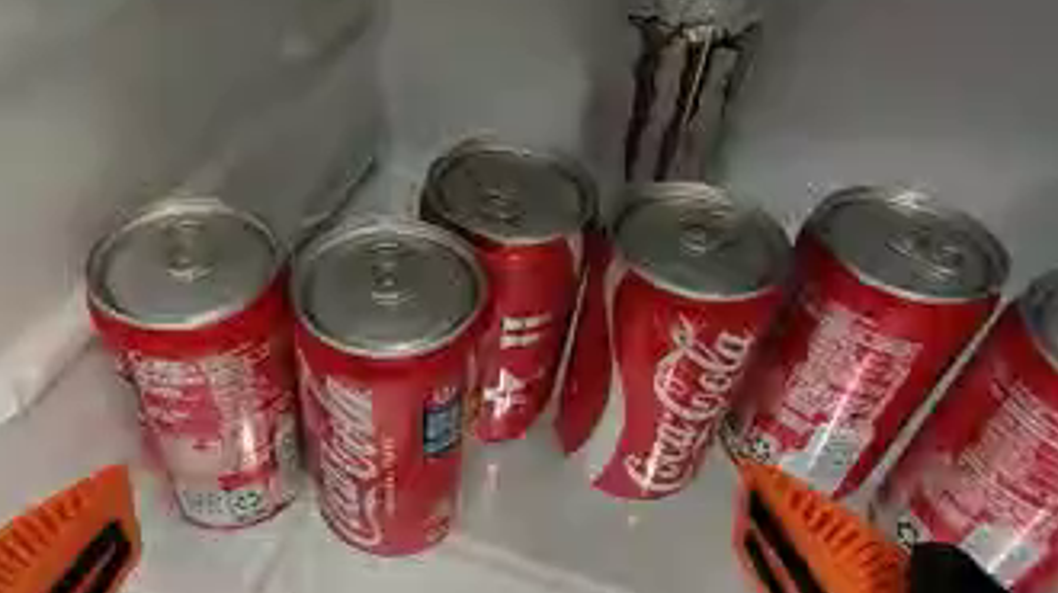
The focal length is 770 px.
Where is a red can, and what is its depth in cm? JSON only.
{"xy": [694, 267], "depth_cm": 21.8}
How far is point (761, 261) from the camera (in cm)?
22.2
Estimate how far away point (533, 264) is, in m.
0.230
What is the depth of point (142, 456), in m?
0.269
